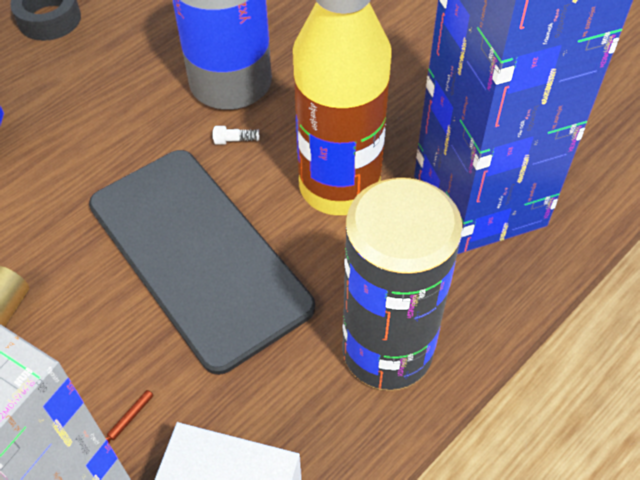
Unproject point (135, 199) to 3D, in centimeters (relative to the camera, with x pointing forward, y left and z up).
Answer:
(53.8, 12.1, 2.7)

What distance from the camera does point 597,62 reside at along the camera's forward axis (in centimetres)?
41.1

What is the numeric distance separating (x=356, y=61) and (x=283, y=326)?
0.159m

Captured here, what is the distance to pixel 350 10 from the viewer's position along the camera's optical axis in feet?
1.365

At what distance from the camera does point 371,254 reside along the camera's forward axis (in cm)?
36.3

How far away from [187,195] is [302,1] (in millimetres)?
217

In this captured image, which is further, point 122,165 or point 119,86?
point 119,86

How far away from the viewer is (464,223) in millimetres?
493

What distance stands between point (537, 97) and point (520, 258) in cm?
13.3

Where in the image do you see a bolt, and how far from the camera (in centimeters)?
(233, 135), 56.8 centimeters

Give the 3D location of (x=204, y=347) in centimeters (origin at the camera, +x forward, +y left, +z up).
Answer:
(47.6, 6.7, -6.3)

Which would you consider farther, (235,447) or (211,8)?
(211,8)

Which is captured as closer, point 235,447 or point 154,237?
point 235,447

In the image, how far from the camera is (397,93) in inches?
23.70

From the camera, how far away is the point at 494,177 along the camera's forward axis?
0.463 m

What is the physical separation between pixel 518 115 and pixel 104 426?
0.926 ft

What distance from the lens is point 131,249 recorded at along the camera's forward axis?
1.691 ft

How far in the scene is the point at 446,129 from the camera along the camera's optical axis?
0.475 meters
